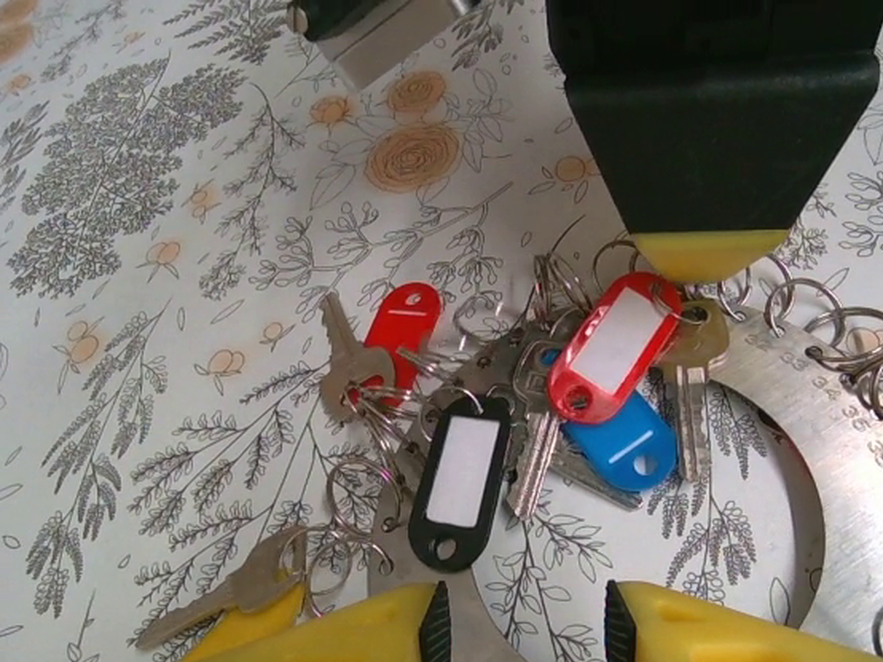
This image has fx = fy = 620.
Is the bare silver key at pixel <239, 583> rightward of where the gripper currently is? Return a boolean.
False
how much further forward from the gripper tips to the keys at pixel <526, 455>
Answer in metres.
Something like 0.078 m.
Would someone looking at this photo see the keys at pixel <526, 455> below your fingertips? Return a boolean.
False.
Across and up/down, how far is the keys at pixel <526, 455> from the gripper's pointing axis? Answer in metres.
To center the keys at pixel <526, 455> on the tool axis, the gripper moves 0.001 m right and 0.022 m down.
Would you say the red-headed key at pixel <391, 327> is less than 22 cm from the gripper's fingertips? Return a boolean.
True
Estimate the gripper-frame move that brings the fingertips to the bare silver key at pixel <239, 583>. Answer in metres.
It's 0.077 m left, 0.051 m down and 0.058 m forward.
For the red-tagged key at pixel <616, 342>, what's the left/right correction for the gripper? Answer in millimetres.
Maybe 26 mm right.
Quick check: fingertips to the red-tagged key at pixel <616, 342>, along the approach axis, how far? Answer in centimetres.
Around 9.1 cm forward.
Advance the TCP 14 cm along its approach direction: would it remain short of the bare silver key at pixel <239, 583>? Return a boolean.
False
